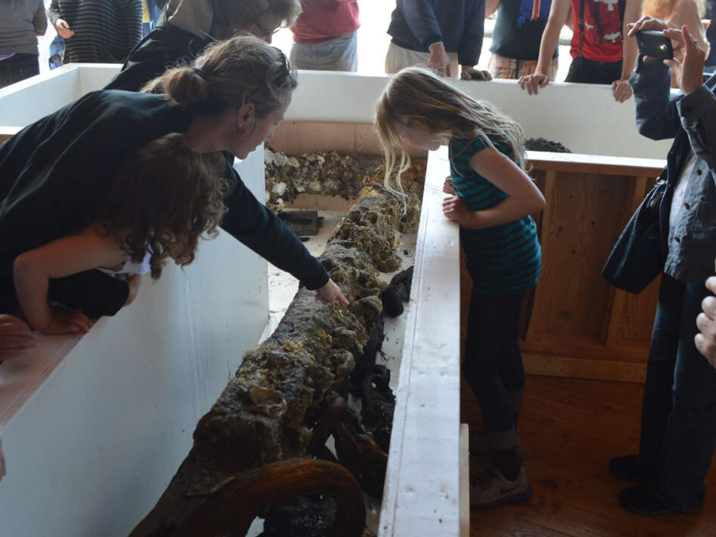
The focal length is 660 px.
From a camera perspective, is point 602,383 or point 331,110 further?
point 331,110

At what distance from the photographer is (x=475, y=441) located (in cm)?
237

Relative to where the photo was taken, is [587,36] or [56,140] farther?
[587,36]

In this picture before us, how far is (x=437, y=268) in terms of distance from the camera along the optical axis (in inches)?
72.9

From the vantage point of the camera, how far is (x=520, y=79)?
3575 millimetres

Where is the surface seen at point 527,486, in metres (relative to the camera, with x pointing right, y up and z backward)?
(0.56, -0.72, -2.19)

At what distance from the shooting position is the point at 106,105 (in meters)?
1.31

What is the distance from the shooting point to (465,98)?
1.90 m

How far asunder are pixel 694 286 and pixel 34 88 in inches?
121

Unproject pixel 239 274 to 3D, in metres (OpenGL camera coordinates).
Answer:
(-0.44, -0.02, -2.46)

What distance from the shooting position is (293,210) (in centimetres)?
359

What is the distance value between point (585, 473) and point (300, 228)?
5.93ft

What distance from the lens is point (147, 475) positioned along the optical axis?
168 cm

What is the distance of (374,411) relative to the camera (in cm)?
204

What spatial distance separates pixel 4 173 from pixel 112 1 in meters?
2.72

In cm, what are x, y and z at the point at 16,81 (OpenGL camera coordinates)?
(-199, 109, -387)

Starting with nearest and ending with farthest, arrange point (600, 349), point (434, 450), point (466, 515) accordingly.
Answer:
point (434, 450)
point (466, 515)
point (600, 349)

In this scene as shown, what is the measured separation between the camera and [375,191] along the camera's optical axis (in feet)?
9.84

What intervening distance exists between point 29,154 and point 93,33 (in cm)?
278

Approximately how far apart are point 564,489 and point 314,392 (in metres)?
1.03

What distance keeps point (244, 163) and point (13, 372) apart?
1296 millimetres

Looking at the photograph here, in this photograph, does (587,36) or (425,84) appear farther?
(587,36)

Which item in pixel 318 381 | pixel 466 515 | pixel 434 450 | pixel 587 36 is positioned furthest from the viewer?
pixel 587 36
